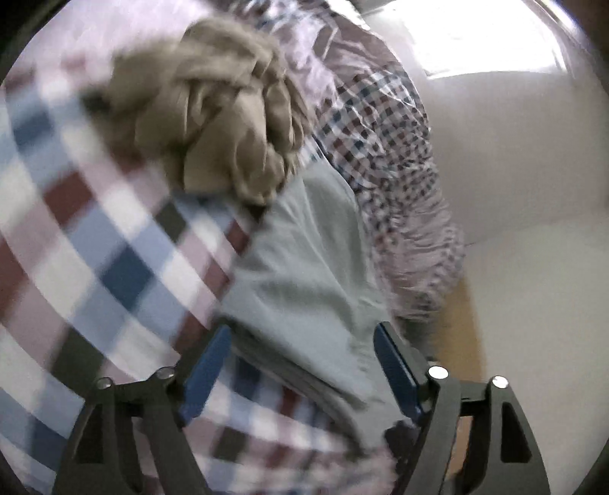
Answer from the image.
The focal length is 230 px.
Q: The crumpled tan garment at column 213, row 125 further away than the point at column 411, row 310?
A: No.
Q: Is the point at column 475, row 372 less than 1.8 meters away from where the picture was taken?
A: Yes.
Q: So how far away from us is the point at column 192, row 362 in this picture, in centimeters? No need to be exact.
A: 8 centimeters.
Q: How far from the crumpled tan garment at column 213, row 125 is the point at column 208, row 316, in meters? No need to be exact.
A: 0.12 meters.
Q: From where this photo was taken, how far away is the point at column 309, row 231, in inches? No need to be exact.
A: 9 inches.
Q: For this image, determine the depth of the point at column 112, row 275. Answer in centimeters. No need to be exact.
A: 8 centimeters.
